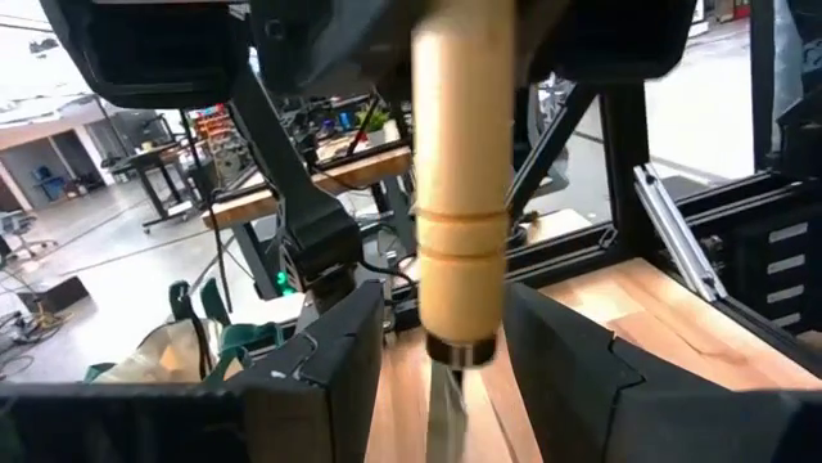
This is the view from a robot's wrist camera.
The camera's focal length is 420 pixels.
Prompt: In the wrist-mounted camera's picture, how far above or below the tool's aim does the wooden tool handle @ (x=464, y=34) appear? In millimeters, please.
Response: 63 up

